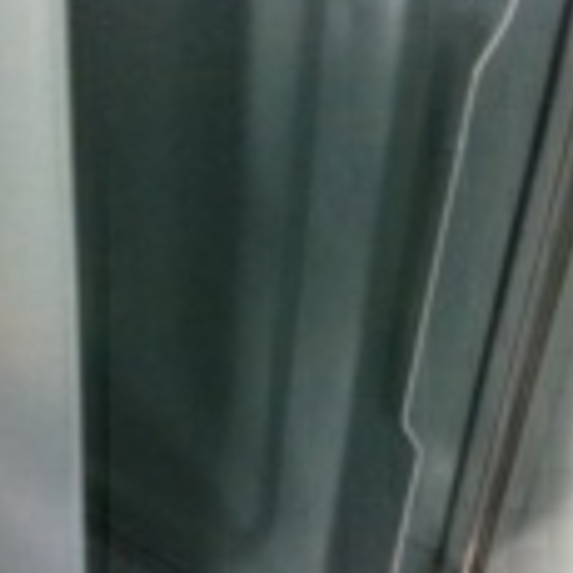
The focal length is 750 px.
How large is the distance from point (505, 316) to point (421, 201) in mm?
74

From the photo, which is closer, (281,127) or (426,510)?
(281,127)

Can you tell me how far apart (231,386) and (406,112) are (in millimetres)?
95

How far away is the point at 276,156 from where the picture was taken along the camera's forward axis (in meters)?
0.19

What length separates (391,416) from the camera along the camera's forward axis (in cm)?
19.0

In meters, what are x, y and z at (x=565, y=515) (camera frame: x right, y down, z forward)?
(0.098, 0.080, 0.261)

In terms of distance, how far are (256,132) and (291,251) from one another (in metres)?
0.03

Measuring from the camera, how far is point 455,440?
248 mm

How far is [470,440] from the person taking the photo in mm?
245

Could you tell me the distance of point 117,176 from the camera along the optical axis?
0.22 meters

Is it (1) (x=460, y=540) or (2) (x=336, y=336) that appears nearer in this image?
(2) (x=336, y=336)

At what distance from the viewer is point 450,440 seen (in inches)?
9.82

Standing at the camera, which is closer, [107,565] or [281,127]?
[281,127]

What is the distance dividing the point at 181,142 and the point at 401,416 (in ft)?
0.30

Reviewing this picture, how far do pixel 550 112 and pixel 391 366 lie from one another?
8.5cm

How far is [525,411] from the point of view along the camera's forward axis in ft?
0.80

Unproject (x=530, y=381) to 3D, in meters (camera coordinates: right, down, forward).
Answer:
(0.077, 0.030, 0.237)

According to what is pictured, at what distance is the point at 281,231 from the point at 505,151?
0.07 metres

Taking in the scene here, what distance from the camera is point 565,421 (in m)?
0.25

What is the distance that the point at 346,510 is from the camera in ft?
0.68

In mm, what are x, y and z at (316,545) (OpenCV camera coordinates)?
(9, 76, 219)
